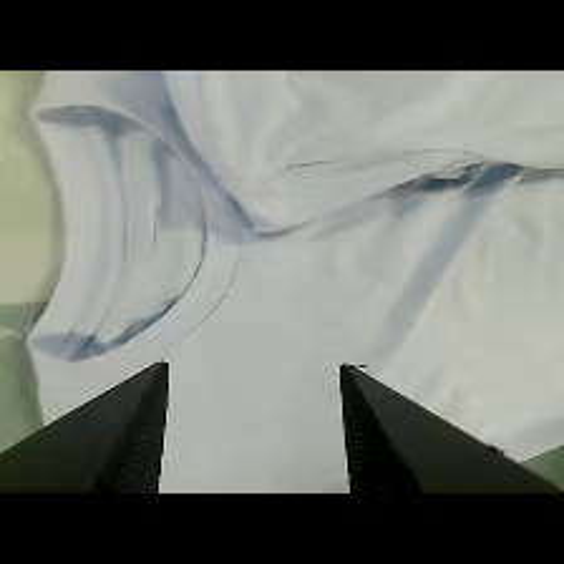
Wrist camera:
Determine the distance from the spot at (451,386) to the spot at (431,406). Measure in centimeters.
Around 2.4 centimeters.
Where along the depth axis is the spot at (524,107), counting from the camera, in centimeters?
Around 43.1 centimeters.
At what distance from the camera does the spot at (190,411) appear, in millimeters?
Around 394 millimeters.
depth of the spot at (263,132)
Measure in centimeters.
Around 34.7 centimeters.
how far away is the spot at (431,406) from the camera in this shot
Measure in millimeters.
Around 499 millimeters.
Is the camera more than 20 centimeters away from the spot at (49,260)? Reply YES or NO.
YES.
